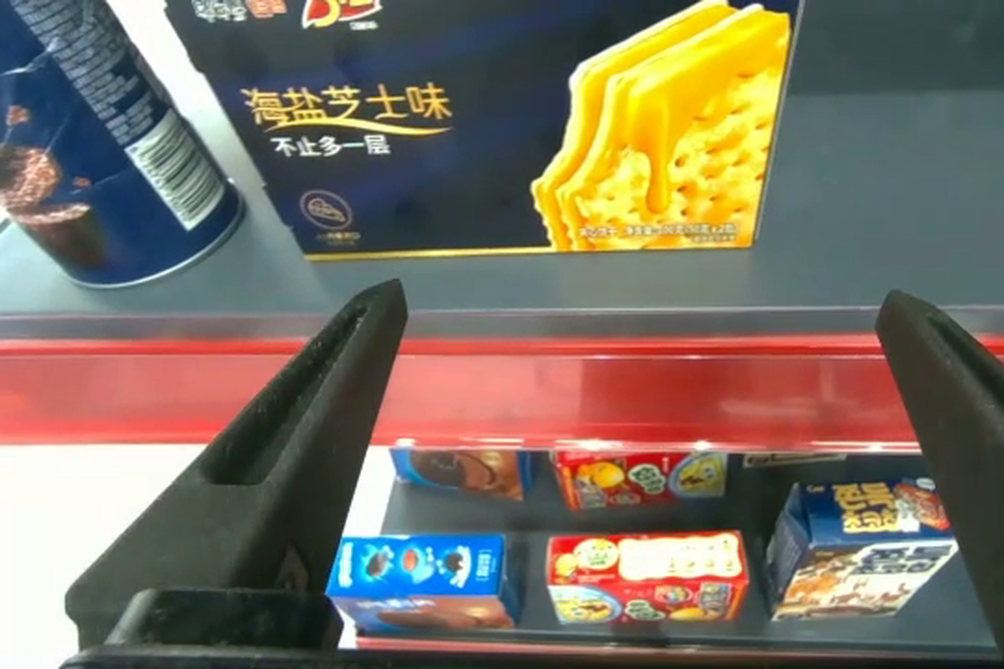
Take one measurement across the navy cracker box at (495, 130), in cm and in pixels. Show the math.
Real size: about 16.5 cm
Edges: (237, 130), (774, 130)
Size in the image = 774 - 237 = 537 px
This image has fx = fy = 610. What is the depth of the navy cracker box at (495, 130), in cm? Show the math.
Depth = focal length * real size / size in the image = 610 * 16.5 / 537 = 18.7 cm
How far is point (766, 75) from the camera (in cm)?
15.8
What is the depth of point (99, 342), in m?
0.213
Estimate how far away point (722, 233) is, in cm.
20.5
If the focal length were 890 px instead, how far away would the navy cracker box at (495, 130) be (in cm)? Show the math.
Depth = focal length * real size / size in the image = 890 * 16.5 / 537 = 27.3 cm
